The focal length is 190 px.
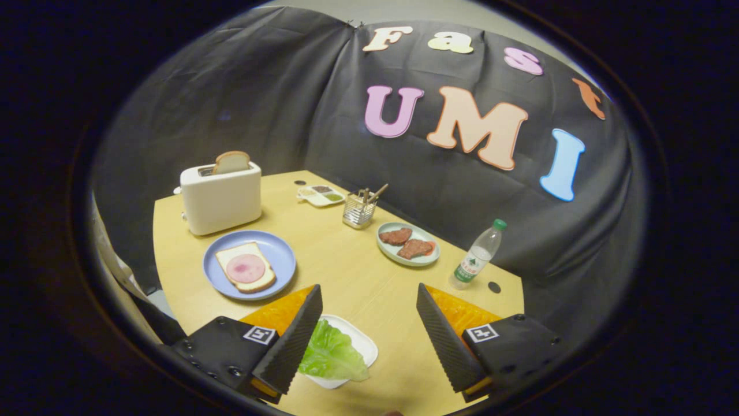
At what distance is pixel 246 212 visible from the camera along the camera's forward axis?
427 mm

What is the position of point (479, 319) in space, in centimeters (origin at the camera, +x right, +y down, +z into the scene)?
(6.0, 6.8, 8.0)

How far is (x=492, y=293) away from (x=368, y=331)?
39.8 centimetres

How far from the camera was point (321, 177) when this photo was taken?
1077mm

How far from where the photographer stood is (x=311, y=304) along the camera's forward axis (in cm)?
11.1

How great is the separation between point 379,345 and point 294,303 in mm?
261

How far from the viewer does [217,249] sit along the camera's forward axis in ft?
1.007

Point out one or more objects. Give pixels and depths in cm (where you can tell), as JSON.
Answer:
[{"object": "blue plate", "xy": [276, 254], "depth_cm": 38.3}, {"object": "wire utensil holder", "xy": [359, 211]}, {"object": "divided sauce dish", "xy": [321, 195], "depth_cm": 72.6}, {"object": "green lettuce leaf", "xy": [331, 353], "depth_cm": 21.5}, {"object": "bread slice", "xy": [249, 282], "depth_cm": 27.6}, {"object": "green plate", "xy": [390, 252], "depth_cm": 48.5}]

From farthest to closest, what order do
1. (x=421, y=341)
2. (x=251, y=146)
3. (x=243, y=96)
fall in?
(x=251, y=146)
(x=243, y=96)
(x=421, y=341)

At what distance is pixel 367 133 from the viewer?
839 millimetres

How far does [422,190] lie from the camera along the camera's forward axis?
2.558 feet

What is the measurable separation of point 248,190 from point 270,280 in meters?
0.267

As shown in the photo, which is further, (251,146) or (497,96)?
(251,146)

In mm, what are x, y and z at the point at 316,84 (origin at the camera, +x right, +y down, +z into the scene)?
(-346, -897, 823)

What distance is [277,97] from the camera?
2.388 ft

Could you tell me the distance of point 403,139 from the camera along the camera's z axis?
29.41 inches

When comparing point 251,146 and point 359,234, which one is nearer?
point 359,234

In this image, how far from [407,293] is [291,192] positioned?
24.29 inches
